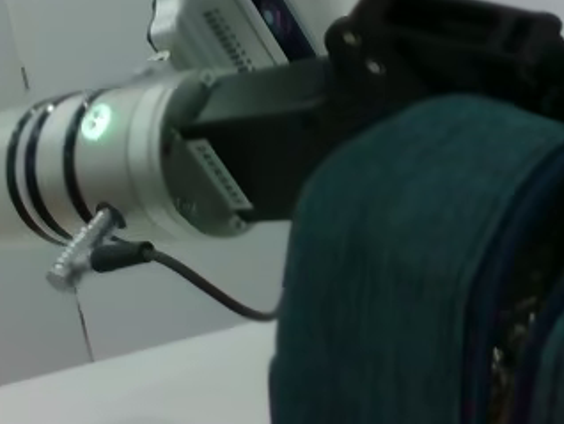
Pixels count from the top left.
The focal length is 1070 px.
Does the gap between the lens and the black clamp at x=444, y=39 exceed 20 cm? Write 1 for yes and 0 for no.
1
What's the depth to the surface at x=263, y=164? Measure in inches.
12.4 in, roughly.
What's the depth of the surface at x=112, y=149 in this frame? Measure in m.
Depth: 0.334 m.
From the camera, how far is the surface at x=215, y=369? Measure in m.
0.629 m, roughly.
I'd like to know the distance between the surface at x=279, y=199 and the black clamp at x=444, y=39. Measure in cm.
About 7.8 cm, straight-line.
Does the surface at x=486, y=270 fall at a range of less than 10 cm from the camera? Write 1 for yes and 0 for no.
0
